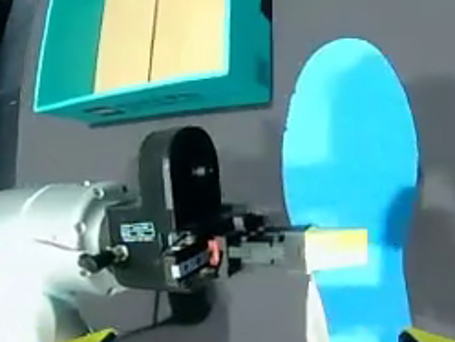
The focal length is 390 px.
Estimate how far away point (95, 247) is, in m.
0.28
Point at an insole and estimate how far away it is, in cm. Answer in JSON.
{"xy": [349, 138], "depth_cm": 23.5}
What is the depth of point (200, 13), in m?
0.59
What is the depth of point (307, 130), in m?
0.24
